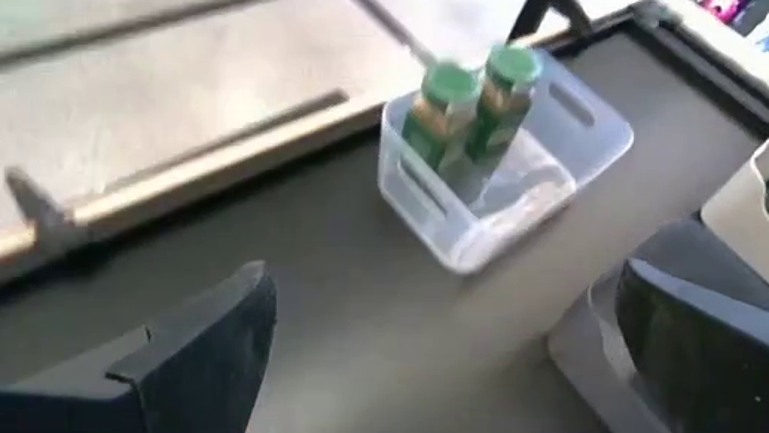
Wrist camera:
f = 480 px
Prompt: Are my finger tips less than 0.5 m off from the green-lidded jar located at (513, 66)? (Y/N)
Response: Y

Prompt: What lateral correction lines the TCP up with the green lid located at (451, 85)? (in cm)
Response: It comes to 2.9 cm to the right.

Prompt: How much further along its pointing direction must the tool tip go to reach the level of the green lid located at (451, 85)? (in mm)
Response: 300 mm or so.

